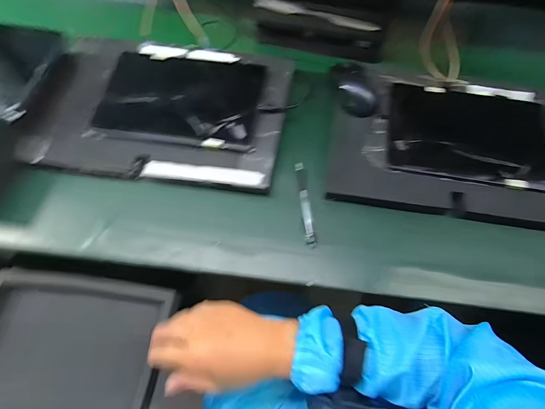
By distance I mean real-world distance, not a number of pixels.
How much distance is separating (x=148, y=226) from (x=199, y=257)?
3.38 inches

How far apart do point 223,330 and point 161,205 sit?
20.6 centimetres

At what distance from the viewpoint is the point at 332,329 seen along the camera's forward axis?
1.169 feet

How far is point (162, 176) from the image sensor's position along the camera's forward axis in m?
0.49

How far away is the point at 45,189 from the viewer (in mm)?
513

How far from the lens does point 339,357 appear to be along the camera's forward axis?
336 millimetres

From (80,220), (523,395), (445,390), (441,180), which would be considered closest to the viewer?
(523,395)

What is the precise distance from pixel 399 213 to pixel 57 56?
1.980 feet

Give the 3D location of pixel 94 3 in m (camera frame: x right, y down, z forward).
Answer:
(-0.483, -0.552, 0.917)

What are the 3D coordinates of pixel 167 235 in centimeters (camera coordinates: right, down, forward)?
(-14.7, 4.3, 46.1)

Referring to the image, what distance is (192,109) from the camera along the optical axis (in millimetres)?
505

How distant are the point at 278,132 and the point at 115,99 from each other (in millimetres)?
252

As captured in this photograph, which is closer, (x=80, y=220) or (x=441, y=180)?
(x=441, y=180)

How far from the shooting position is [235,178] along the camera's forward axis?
18.34 inches

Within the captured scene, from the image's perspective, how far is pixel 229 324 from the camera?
37.7cm

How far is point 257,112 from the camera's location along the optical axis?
504 mm

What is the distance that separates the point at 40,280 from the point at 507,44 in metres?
1.07

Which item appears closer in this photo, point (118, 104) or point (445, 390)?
point (445, 390)

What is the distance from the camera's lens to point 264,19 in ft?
1.92

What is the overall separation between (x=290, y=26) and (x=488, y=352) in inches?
22.72

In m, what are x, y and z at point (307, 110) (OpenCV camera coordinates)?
(0.063, -0.163, 0.541)

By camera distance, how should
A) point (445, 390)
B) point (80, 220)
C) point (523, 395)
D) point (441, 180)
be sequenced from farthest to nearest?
point (80, 220)
point (441, 180)
point (445, 390)
point (523, 395)

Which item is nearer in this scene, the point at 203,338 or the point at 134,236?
the point at 203,338
